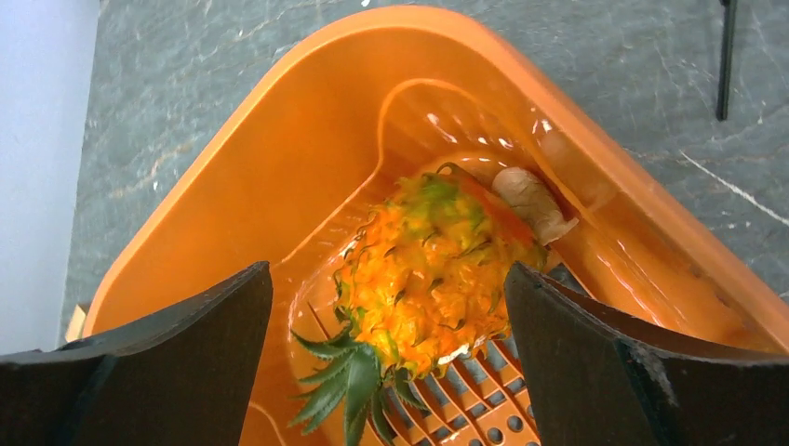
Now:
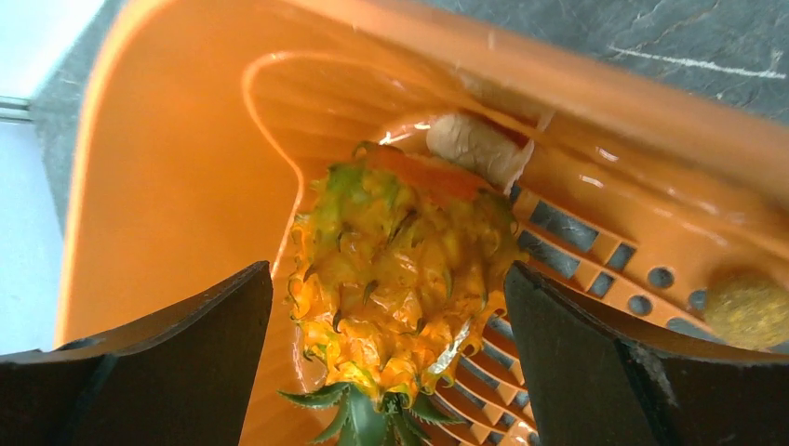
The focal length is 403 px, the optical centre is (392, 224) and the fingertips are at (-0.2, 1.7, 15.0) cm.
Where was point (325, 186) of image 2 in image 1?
[416, 187]
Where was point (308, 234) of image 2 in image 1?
[391, 220]
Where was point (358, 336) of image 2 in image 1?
[403, 314]
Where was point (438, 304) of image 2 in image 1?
[476, 313]
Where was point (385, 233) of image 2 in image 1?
[461, 247]
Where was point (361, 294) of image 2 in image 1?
[426, 285]
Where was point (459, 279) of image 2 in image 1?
[500, 301]
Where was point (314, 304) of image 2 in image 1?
[378, 277]
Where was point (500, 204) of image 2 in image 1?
[542, 258]
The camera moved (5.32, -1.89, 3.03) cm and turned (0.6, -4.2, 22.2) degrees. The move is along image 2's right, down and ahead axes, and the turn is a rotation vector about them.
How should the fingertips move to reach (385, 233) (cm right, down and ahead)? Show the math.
Match in image 1: (461, 247)
Lens distortion: small
Without the rotation = (461, 247) rotated by (-0.6, 4.2, -22.2) degrees = (496, 218)
Parallax in x = 496 - 385 = 111 px
Pixels from centre = 496 - 392 = 104 px
Depth = (focal length · move right - pixels from centre · move ahead) / parallax = (403 · 5.32 - 104 · 3.03) / 111 = (2143.96 - 315.12) / 111 = 1828.84 / 111 = 16.5 cm
Right of the camera = (x - centre x) · depth / focal length = (385 - 392) · 16.5 / 403 = -0.3 cm
Down from the camera = (y - centre y) · depth / focal length = (233 - 224) · 16.5 / 403 = 0.4 cm
Offset = (right, down, depth) - fingertips = (-0.3, 0.4, 16.5) - (-0.2, 1.7, 15.0) = (-0.1, -1.3, 1.5) cm
Between the fingers? no
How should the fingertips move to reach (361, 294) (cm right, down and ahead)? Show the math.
Match in image 1: (426, 285)
Lens distortion: small
Without the rotation = (426, 285) rotated by (-0.6, 4.2, -22.2) degrees = (477, 267)
Parallax in x = 477 - 361 = 116 px
Pixels from centre = 477 - 392 = 85 px
Depth = (focal length · move right - pixels from centre · move ahead) / parallax = (403 · 5.32 - 85 · 3.03) / 116 = (2143.96 - 257.55) / 116 = 1886.41 / 116 = 16.3 cm
Right of the camera = (x - centre x) · depth / focal length = (361 - 392) · 16.3 / 403 = -1.3 cm
Down from the camera = (y - centre y) · depth / focal length = (294 - 224) · 16.3 / 403 = 2.8 cm
Offset = (right, down, depth) - fingertips = (-1.3, 2.8, 16.3) - (-0.2, 1.7, 15.0) = (-1.1, 1.1, 1.3) cm
Between the fingers? maybe
